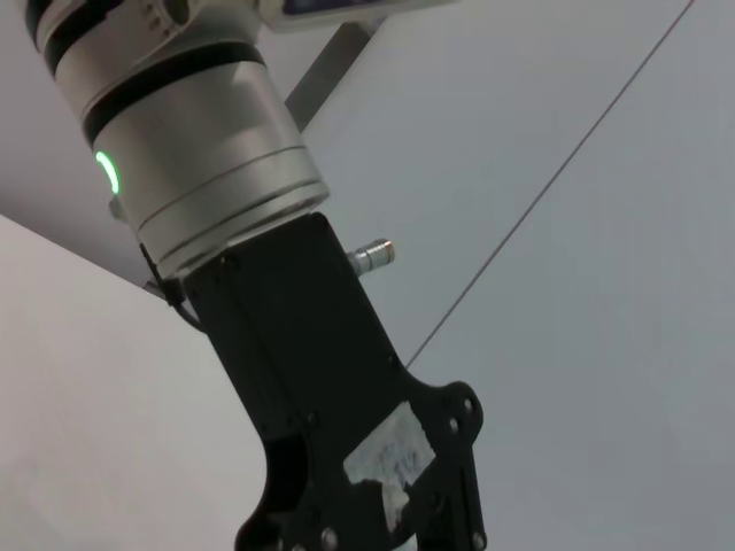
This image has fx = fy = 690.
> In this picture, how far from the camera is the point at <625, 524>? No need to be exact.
41 cm
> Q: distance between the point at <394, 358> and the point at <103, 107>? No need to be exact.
8 cm
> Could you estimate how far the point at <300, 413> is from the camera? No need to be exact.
13 cm
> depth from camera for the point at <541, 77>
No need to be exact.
57 cm
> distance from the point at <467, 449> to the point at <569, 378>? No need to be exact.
32 cm
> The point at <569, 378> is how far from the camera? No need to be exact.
46 cm
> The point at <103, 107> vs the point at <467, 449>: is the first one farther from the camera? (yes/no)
No
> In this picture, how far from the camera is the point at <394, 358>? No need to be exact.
15 cm
